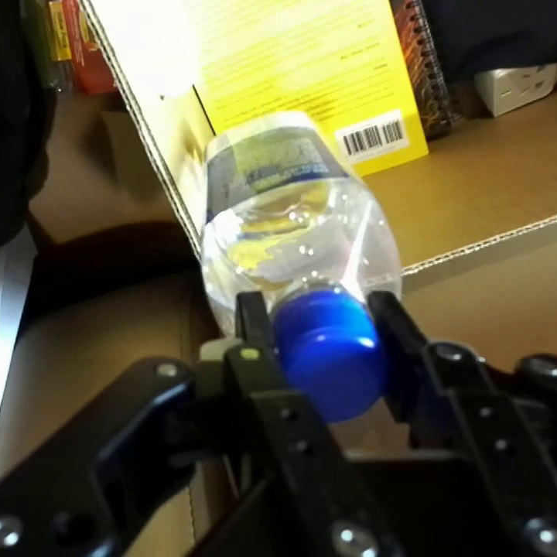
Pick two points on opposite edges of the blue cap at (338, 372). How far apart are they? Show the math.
Real span ≈ 3.6 cm
Edge pixels: (306, 293), (356, 416)
Apparent span = √((356 − 306)² + (416 − 293)²) = 133 px
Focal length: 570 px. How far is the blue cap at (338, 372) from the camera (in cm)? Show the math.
Distance = focal length × real span / apparent span = 570 × 3.6 / 133 = 15.4 cm
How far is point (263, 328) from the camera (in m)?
0.147
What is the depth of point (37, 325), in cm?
41.5
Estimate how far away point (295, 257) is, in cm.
18.3
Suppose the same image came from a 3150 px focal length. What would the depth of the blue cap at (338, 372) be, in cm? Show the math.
Distance = focal length × real span / apparent span = 3150 × 3.6 / 133 = 85.3 cm
